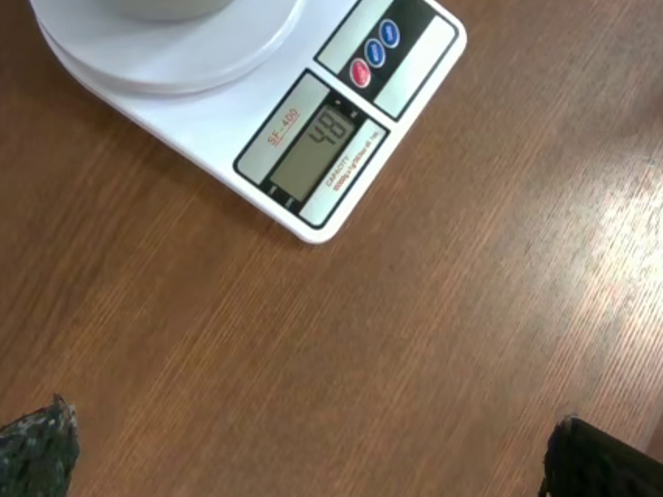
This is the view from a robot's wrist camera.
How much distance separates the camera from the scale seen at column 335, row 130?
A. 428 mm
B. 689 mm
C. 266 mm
C
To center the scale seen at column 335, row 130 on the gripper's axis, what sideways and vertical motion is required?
right 8 mm and up 17 mm
